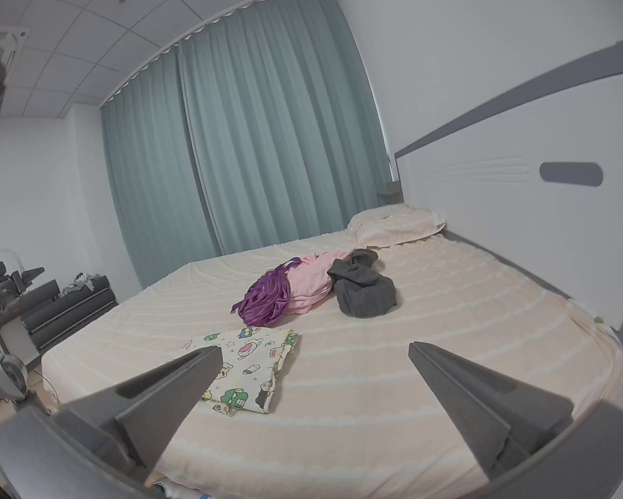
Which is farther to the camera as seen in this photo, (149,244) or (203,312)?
(149,244)

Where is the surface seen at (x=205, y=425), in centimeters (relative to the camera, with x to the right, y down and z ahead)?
(-18.4, 30.7, 26.7)

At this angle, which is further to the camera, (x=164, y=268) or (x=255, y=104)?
(x=164, y=268)

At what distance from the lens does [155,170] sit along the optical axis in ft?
6.053

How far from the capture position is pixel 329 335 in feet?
1.500

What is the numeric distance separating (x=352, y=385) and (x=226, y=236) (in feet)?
6.290

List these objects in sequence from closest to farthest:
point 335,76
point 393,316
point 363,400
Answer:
point 363,400 < point 393,316 < point 335,76

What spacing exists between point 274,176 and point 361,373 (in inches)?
67.05

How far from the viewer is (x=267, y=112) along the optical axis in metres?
1.581

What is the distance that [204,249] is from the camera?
201.1 centimetres

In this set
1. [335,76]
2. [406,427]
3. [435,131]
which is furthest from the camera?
[335,76]

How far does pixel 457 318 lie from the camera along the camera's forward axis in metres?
0.378

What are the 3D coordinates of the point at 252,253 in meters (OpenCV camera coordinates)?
(-0.442, 0.030, 1.510)

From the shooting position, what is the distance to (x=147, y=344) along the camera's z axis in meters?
0.549

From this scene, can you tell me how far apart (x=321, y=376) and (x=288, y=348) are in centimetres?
9.5

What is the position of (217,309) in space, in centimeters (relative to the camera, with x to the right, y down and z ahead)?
(-35.5, 22.9, 72.1)

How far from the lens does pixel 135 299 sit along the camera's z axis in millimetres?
1087

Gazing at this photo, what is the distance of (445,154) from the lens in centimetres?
69.1

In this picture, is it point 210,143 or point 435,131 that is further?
point 210,143

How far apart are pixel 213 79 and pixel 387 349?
244.1 centimetres

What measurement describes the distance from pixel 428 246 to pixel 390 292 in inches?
16.40

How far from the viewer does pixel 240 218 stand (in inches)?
74.26

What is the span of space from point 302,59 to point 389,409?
7.392 ft
